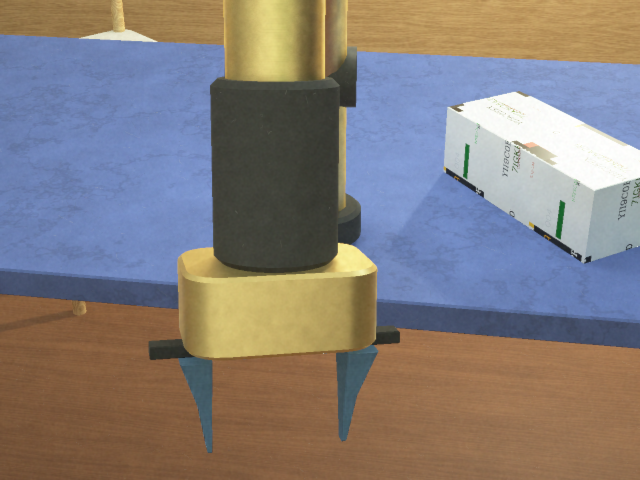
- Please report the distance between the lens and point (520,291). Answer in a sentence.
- Measured from the camera, point (520,291) is 906 mm away.
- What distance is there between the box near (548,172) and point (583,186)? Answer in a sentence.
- A string stretched from the box near (548,172) to point (583,186) would measure 49 mm.
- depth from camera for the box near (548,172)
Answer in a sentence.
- In this image, the depth of the box near (548,172) is roughly 961 mm.
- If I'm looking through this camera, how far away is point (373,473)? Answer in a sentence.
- The camera sees point (373,473) at a depth of 1723 mm.
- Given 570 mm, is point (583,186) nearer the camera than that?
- no
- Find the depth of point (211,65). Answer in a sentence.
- From the viewpoint of this photo, point (211,65) is 1442 mm away.
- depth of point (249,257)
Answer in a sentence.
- Seen from the camera, point (249,257) lies at a depth of 417 mm.
